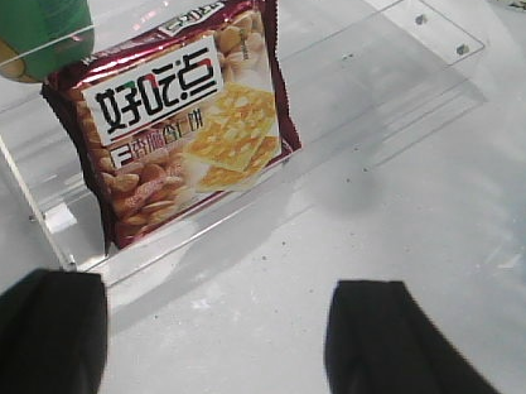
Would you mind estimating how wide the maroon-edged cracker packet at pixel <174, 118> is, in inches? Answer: 5.4 inches
